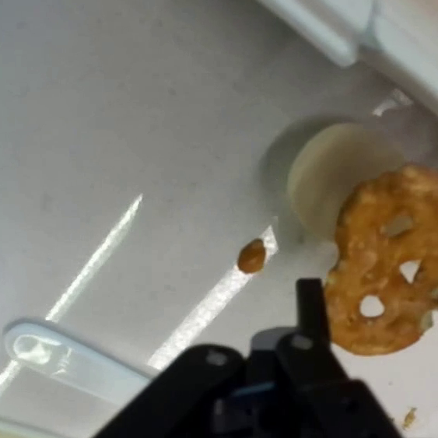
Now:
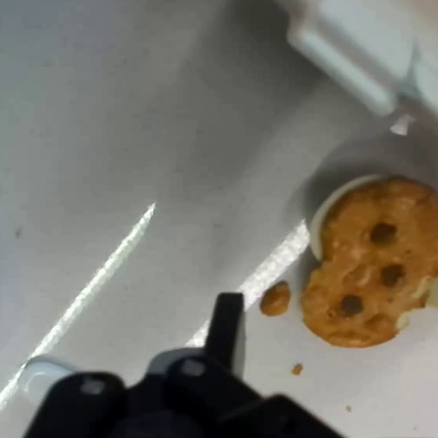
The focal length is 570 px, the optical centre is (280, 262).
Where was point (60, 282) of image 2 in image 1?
[42, 243]
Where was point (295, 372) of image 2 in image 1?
hidden
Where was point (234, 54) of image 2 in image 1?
[204, 14]
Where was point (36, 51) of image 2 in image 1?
[12, 13]
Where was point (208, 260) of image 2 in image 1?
[185, 218]
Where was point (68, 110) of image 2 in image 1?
[44, 70]
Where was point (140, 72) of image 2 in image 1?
[113, 33]
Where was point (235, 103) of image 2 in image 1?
[206, 63]
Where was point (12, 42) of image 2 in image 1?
out of view
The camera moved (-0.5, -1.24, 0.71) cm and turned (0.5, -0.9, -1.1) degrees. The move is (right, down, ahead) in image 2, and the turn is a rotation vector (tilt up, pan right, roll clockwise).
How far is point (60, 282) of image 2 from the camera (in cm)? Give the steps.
In image 1: (42, 243)
Lens distortion: small
Corrected for the turn = (42, 243) rotated by (-0.5, 0.9, 1.1) degrees = (53, 244)
Shift in y = 244 - 282 = -38 px
Pixels from centre = 244 - 262 = -18 px
Depth = (focal length * move down - pixels from centre * move ahead) / shift = (570 * (-1.24) - (-18) * 0.71) / (-38) = (-706.8 - (-12.78)) / (-38) = -694.02 / (-38) = 18.3 cm
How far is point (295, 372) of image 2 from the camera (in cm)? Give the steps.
In image 1: hidden, so can't triangulate
Estimated depth: about 20.0 cm
